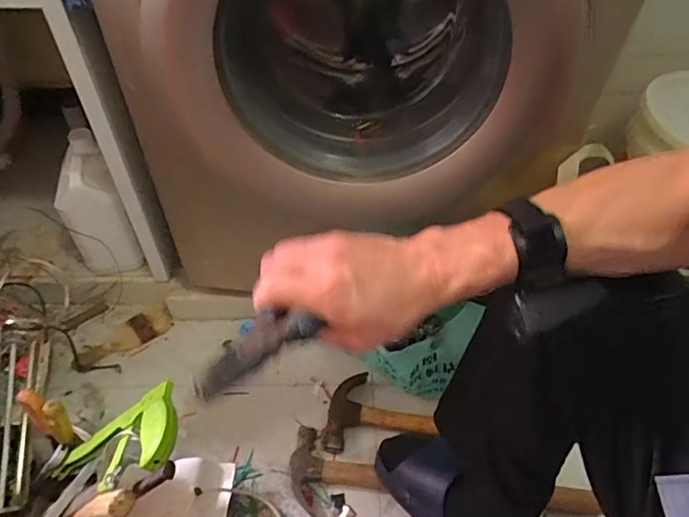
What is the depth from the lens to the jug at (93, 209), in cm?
88.8
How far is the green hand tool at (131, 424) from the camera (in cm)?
58.3
